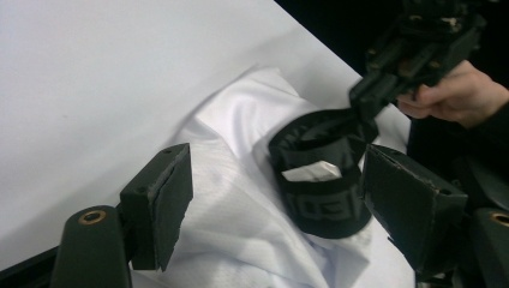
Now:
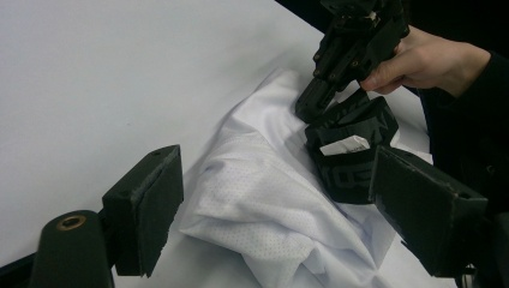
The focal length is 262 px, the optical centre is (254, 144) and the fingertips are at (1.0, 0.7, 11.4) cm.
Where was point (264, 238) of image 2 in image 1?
[211, 273]
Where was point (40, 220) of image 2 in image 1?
out of view
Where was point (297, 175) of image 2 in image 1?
[260, 197]
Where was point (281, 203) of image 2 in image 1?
[236, 231]
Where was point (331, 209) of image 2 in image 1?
[294, 239]
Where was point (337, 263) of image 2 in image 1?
out of view
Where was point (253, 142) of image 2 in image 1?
[214, 152]
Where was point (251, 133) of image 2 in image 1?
[213, 141]
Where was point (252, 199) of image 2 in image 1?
[200, 227]
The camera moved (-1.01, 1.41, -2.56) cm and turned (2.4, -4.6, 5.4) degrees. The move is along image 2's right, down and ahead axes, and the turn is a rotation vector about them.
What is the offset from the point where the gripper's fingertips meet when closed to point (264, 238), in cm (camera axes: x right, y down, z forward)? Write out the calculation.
In image 1: (211, 273)
Lens distortion: small
Without the rotation = (211, 273) rotated by (-2.4, 4.6, -5.4) degrees = (245, 288)
Parallax in y = 288 − 238 = 50 px
Pixels from centre = 288 − 144 = 144 px
Depth = (focal length × move down − pixels from centre × move ahead) ÷ parallax = (262 × 1.41 − 144 × (-2.56)) ÷ 50 = (369.42 − (-368.64)) ÷ 50 = 738.06 ÷ 50 = 14.8 cm
Right of the camera = (x − centre x) × depth ÷ focal length = (264 − 254) × 14.8 ÷ 262 = 0.6 cm
Down from the camera = (y − centre y) × depth ÷ focal length = (238 − 144) × 14.8 ÷ 262 = 5.3 cm
Offset = (right, down, depth) − fingertips = (0.6, 5.3, 14.8) − (1.0, 0.7, 11.4) = (-0.4, 4.6, 3.4) cm
Between the fingers? no
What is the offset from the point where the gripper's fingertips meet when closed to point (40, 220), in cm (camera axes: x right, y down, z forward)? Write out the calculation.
In image 1: out of view, so can't triangulate
Estimated depth ≈ 12.8 cm
Right of the camera ≈ -10.6 cm
Down from the camera ≈ 3.8 cm
Offset = (right, down, depth) − fingertips = (-10.6, 3.8, 12.8) − (1.0, 0.7, 11.4) = (-11.6, 3.1, 1.4) cm
Between the fingers? no
